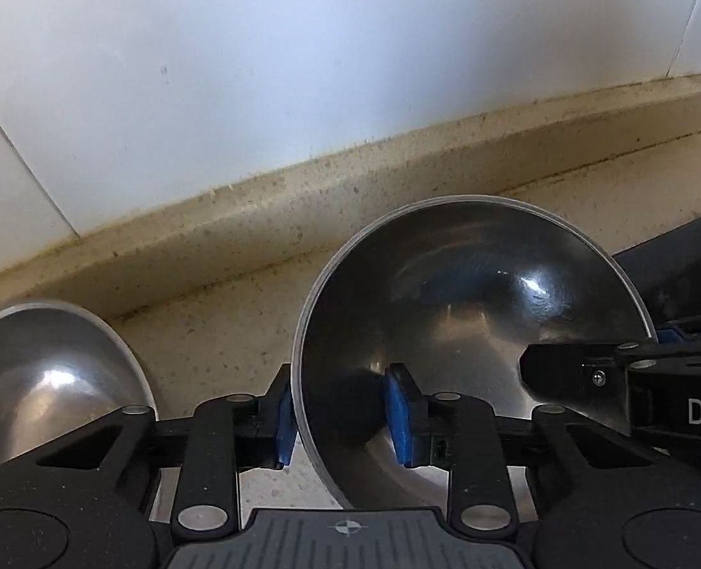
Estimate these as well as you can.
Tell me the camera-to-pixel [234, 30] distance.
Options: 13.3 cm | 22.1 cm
13.3 cm
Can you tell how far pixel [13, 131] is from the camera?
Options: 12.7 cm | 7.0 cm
12.7 cm
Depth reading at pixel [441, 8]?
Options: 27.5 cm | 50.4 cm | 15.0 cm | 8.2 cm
15.0 cm
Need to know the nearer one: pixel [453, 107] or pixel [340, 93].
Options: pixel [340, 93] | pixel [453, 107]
pixel [340, 93]
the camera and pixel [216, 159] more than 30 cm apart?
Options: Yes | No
No
